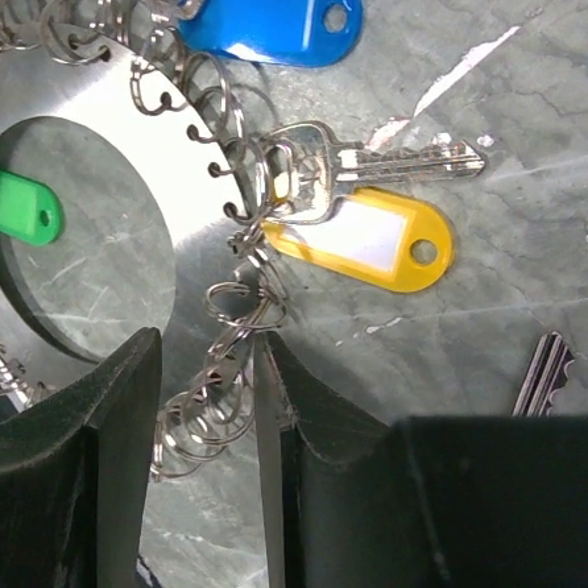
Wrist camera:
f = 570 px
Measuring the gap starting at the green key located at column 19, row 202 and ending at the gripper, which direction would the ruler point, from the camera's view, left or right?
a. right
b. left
a
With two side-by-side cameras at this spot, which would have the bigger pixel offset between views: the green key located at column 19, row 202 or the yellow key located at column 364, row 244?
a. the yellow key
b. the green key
a
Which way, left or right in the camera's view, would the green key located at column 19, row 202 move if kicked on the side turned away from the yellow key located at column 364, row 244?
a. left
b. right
b
